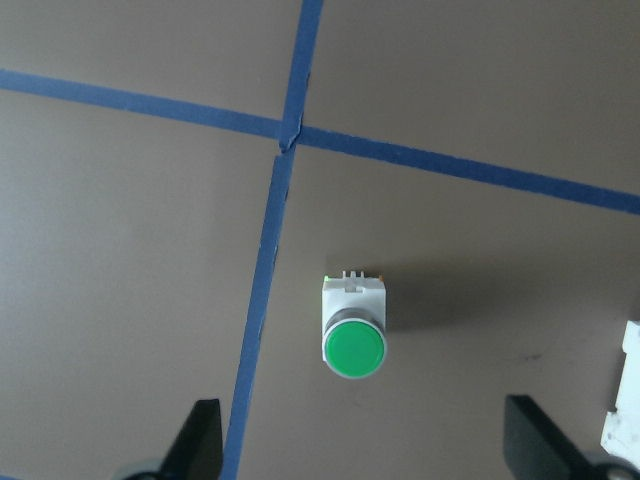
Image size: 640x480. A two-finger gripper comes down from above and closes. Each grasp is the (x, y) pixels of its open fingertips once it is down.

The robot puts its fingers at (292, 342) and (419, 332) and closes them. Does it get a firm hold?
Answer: Yes

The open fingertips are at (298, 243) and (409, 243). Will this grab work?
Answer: No

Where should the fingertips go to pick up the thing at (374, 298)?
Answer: [[299, 318], [408, 319]]

